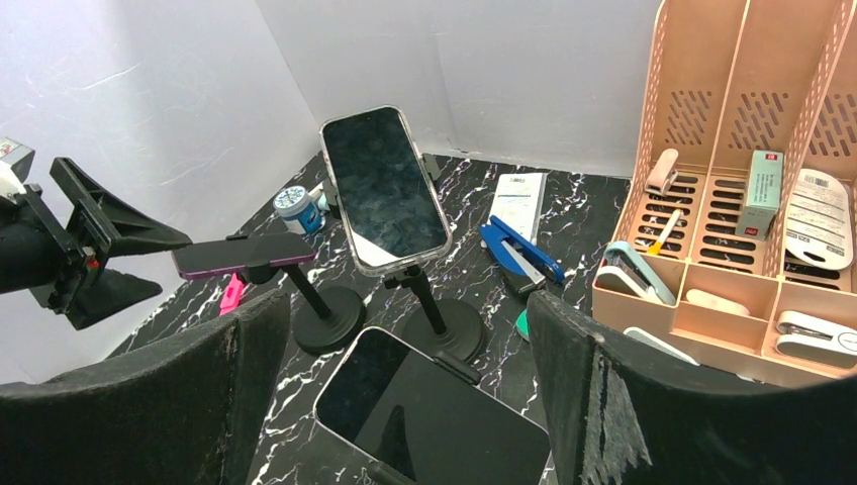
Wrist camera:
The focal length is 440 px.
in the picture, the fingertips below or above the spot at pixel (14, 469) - above
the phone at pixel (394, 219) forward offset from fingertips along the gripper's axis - 14.9 cm
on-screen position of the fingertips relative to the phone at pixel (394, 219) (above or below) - below
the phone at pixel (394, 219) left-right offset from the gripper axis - left 1.7 cm
